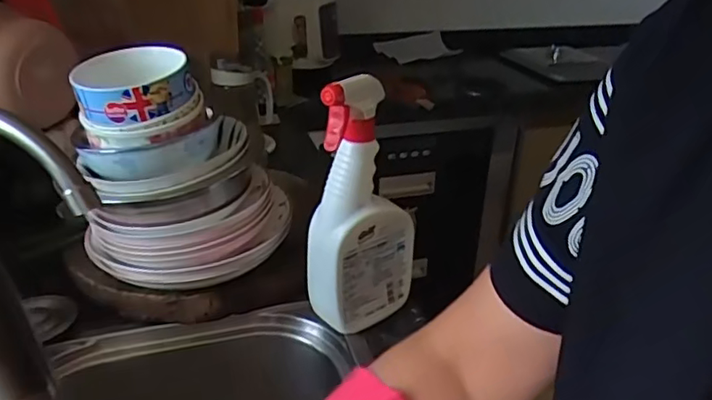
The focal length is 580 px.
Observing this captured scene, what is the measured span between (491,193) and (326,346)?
0.963 meters

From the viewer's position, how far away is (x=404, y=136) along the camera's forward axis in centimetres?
139.9

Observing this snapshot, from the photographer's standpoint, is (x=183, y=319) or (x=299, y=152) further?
(x=299, y=152)

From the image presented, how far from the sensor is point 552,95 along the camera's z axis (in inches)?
57.44

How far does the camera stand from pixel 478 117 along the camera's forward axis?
147.3cm

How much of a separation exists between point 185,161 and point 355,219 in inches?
7.10

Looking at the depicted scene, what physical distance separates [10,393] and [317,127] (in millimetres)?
1220

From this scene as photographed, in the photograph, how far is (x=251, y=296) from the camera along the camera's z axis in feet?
2.103

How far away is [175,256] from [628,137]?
1.453ft

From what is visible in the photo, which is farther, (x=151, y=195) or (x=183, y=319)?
(x=183, y=319)

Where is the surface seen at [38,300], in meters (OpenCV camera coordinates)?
(-0.351, 0.111, 0.639)

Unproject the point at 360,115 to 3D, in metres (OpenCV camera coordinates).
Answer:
(0.004, -0.080, 0.546)

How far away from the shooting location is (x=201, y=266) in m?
0.587

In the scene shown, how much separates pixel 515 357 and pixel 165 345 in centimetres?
42.8

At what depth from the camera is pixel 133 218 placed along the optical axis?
0.569m

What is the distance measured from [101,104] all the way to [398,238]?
32.5 centimetres

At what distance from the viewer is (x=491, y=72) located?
5.185 ft

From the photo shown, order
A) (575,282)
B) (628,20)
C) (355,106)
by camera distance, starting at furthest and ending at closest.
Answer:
(628,20) > (355,106) > (575,282)

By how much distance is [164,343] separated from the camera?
0.635m

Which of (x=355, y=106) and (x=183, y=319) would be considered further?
(x=183, y=319)

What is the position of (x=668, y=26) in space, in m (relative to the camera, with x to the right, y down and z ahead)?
(0.144, -0.080, 0.268)

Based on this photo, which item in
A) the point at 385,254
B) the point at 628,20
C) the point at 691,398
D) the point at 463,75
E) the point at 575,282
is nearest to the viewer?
the point at 691,398

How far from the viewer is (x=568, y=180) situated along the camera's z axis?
299 mm
